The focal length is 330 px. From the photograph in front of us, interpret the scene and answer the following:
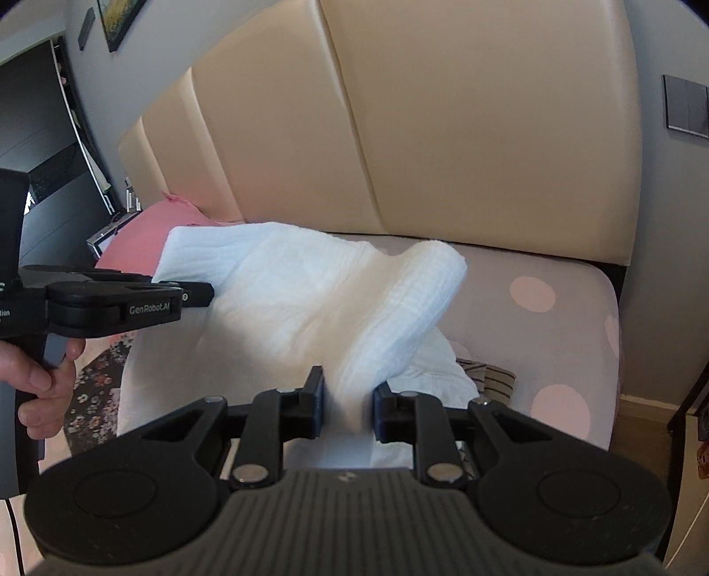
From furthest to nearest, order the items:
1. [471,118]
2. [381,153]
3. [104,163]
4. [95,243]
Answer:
[104,163], [95,243], [381,153], [471,118]

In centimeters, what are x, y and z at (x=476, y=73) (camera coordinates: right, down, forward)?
(18.9, -33.5, 38.7)

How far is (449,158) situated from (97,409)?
0.65m

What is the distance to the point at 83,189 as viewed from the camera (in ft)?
5.78

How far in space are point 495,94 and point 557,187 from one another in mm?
171

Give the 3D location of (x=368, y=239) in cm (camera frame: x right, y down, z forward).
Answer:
(4.1, -12.8, 70.9)

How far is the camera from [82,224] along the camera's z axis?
1.80m

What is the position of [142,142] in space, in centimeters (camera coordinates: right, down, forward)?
(-84.0, -63.4, 104.5)

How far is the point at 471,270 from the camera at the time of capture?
523mm

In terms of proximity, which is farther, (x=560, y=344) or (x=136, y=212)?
(x=136, y=212)

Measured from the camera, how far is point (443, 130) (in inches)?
18.91

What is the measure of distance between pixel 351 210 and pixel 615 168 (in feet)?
1.73

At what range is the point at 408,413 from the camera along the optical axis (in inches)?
3.53

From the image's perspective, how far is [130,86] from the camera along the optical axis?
1042 millimetres

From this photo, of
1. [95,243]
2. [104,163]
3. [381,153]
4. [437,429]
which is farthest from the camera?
[104,163]

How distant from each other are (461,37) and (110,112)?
1.93 metres

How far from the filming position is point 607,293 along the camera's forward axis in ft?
1.30

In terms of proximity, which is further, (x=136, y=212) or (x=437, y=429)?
(x=136, y=212)

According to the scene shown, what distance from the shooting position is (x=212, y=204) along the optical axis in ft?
3.27

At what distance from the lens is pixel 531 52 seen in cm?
31.7

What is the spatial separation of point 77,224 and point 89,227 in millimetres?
101

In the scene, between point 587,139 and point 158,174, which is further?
point 158,174

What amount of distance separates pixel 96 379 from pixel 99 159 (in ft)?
7.83
